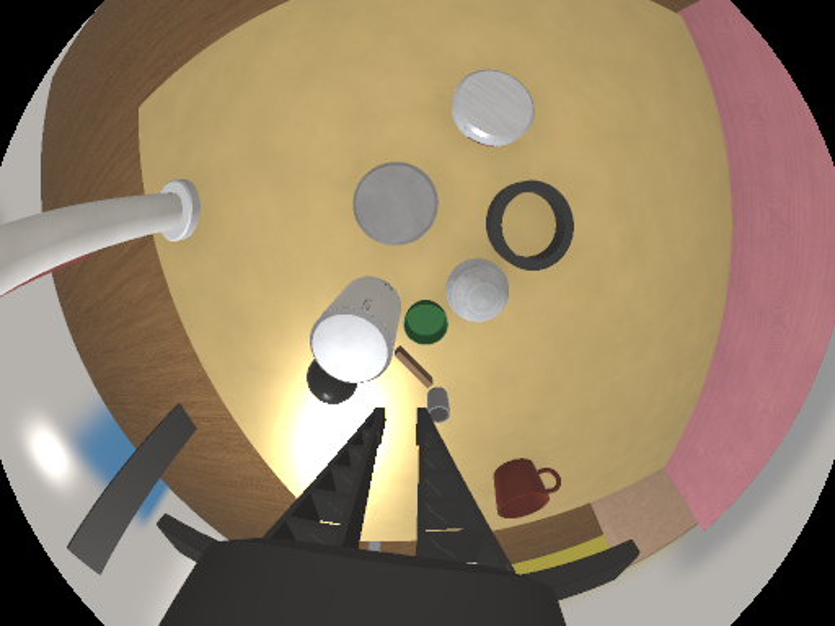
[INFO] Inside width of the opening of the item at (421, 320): 0.05m
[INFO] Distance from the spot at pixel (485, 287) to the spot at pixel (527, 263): 0.07m
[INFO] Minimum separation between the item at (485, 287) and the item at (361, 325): 0.05m
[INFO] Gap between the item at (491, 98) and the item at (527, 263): 0.04m
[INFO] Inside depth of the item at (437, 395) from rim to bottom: 0.03m
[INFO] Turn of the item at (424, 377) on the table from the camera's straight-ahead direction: 42 degrees
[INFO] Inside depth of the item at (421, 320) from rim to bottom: 0.02m
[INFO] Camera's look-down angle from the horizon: 68 degrees
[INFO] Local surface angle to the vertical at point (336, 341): 90 degrees
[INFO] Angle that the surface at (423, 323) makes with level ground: 1 degree
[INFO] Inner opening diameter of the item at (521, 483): 0.09m
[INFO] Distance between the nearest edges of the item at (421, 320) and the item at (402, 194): 0.07m
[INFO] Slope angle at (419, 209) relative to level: 0 degrees
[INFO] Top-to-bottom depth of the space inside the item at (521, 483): 0.08m
